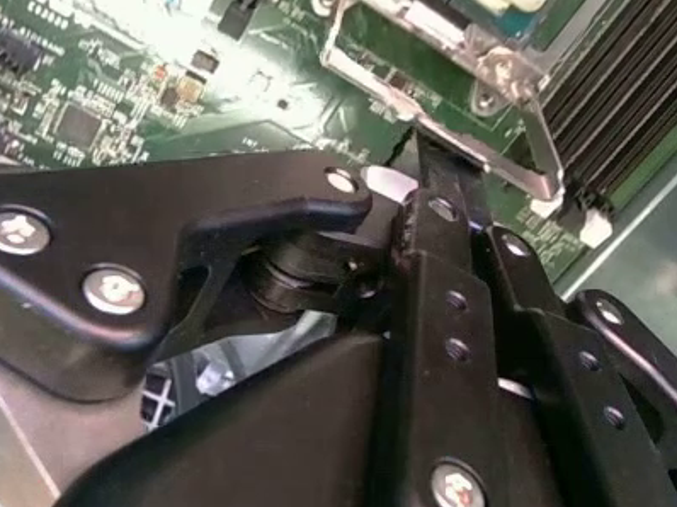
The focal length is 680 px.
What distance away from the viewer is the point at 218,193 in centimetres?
9.5

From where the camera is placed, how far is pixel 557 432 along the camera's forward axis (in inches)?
3.31

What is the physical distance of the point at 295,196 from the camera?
0.105 m

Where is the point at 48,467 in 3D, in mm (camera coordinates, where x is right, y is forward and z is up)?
(-26, 64, -19)

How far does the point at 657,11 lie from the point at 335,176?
0.406 ft

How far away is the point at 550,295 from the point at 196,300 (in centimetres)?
6.1

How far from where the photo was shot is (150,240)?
0.080m

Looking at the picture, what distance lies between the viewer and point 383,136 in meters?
0.207

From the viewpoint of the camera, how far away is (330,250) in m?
0.111

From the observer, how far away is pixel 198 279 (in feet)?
0.316

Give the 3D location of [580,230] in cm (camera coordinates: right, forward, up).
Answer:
(7.6, 20.6, 0.7)

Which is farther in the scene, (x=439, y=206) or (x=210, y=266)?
(x=439, y=206)

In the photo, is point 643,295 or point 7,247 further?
point 643,295

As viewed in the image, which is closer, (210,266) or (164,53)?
(210,266)

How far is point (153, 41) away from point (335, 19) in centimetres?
5.3

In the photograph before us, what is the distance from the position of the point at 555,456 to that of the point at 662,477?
0.040 feet

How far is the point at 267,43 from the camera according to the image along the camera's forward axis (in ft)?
0.631

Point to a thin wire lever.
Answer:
[529,177]
